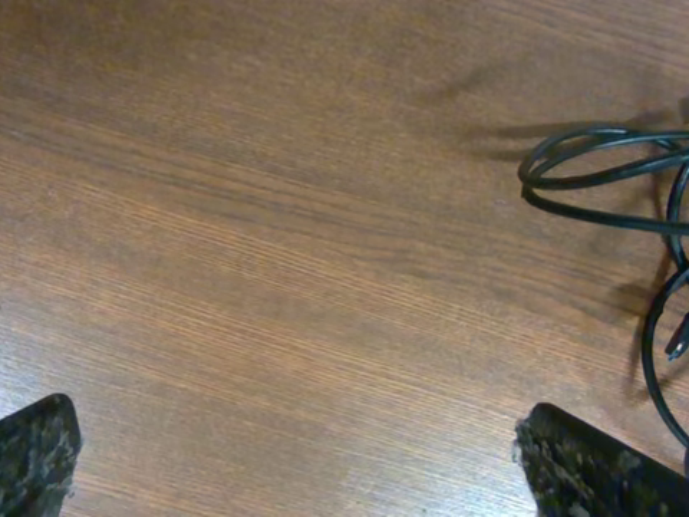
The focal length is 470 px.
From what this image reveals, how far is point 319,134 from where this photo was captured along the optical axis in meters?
0.282

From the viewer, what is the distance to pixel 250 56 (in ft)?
0.919

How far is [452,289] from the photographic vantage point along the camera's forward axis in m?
0.285

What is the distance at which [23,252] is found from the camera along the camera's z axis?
0.846 feet

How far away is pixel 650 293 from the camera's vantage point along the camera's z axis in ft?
0.980

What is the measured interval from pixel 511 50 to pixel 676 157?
0.120 metres

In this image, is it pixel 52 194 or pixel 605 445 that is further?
pixel 52 194

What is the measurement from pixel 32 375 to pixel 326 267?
0.182 m

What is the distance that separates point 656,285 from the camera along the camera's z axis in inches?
11.78

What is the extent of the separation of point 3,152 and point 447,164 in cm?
26.5

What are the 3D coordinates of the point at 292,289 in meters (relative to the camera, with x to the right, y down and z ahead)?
(-0.031, 0.018, 0.274)

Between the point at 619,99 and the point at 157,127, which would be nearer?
the point at 157,127

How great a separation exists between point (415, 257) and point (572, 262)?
9.7cm

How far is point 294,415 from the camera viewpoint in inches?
10.65

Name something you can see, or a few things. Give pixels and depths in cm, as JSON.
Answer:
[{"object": "dark plug", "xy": [681, 346], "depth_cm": 29.8}]

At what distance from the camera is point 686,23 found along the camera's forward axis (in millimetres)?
313

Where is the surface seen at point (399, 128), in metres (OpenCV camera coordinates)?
(0.033, -0.079, 0.288)

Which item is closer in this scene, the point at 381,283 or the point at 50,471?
the point at 50,471
